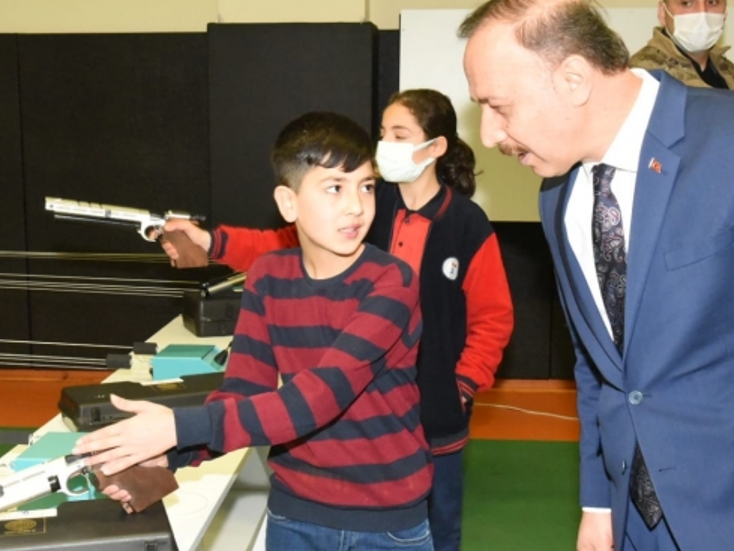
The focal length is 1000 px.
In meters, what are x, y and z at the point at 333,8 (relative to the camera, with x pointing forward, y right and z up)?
(5.26, -0.17, 1.40)

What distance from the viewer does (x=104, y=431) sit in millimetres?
1581

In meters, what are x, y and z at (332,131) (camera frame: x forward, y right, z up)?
(1.95, -0.07, 0.28)

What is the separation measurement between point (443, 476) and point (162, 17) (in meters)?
3.90

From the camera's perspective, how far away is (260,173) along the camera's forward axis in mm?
5197

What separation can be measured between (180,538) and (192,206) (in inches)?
156

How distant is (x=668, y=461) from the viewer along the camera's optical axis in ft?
4.69

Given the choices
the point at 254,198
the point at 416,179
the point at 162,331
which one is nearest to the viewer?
the point at 416,179

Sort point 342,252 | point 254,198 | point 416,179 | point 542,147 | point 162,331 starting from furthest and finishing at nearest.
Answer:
1. point 254,198
2. point 162,331
3. point 416,179
4. point 342,252
5. point 542,147

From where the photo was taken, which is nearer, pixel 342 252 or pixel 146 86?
pixel 342 252

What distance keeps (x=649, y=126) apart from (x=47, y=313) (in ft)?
16.4

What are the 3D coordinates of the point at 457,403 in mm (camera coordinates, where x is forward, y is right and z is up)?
(2669, 238, -338)

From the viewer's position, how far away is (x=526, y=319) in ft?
18.6

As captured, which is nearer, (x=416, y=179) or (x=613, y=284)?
(x=613, y=284)

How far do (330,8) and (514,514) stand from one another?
279 cm

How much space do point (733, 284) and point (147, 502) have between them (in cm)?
97

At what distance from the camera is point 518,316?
18.6ft

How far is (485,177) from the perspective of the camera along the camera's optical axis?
5.11m

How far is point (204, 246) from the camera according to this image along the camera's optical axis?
302cm

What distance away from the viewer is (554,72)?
1400 millimetres

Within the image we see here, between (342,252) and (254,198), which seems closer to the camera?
(342,252)

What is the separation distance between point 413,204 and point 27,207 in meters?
3.57

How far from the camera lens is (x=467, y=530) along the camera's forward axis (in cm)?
375
